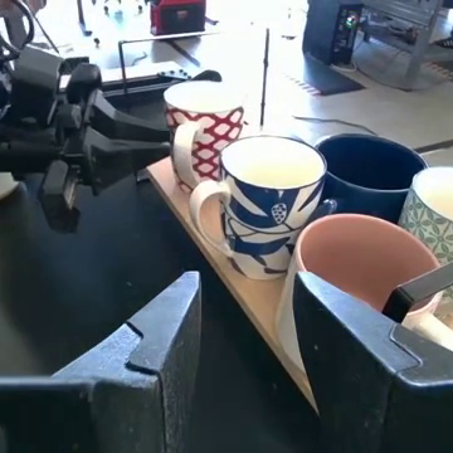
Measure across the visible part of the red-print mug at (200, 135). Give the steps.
Actual size: about 6.9 cm
Endpoints: (173, 138), (241, 131)
Size in the image = sqrt((241 - 173)^2 + (138 - 131)^2) = 68 px
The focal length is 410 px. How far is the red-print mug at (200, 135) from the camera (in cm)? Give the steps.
Distance from the camera = focal length * actual size / size in the image = 410 * 6.9 / 68 = 41.6 cm
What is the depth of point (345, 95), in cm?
289.0
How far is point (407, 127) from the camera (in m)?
2.542
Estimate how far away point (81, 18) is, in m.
3.253
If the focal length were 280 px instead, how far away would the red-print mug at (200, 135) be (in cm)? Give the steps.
Distance from the camera = focal length * actual size / size in the image = 280 * 6.9 / 68 = 28.4 cm
